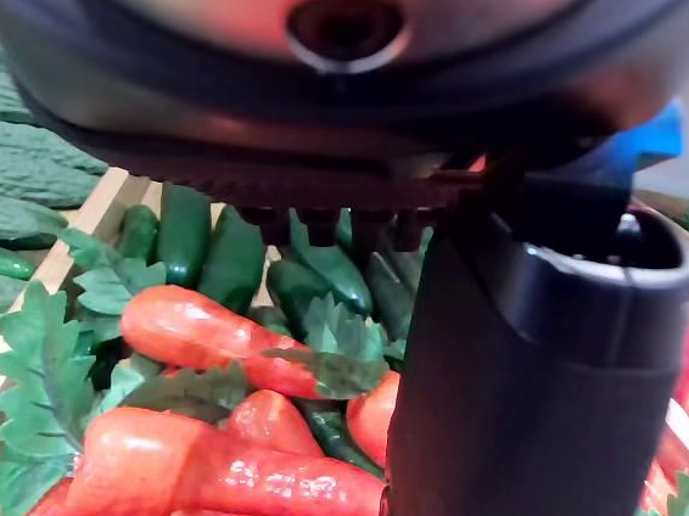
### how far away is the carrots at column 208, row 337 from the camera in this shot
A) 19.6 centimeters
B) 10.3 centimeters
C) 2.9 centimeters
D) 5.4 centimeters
A) 19.6 centimeters

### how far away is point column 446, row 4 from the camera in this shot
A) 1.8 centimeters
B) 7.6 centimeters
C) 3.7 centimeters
C) 3.7 centimeters

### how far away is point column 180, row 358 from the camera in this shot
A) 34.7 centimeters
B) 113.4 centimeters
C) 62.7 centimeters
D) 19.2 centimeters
D) 19.2 centimeters

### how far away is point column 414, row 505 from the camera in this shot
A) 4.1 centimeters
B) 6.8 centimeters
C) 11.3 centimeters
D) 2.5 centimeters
B) 6.8 centimeters

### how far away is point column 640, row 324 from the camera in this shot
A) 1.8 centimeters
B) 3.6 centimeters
B) 3.6 centimeters

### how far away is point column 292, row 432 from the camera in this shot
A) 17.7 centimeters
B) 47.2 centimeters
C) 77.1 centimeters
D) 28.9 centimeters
A) 17.7 centimeters

